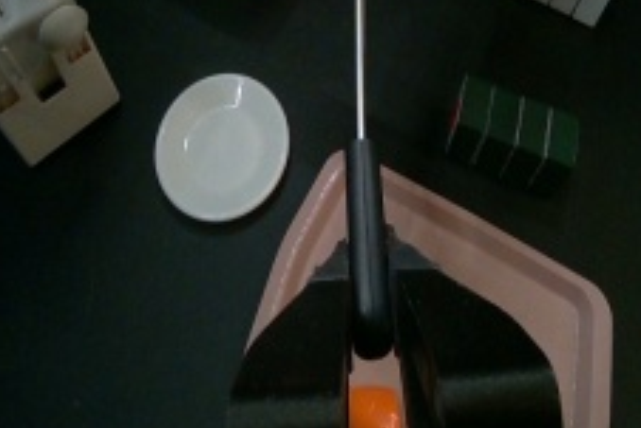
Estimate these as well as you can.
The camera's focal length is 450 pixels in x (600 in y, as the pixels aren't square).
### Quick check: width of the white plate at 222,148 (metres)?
0.096

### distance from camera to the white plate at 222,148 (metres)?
0.334

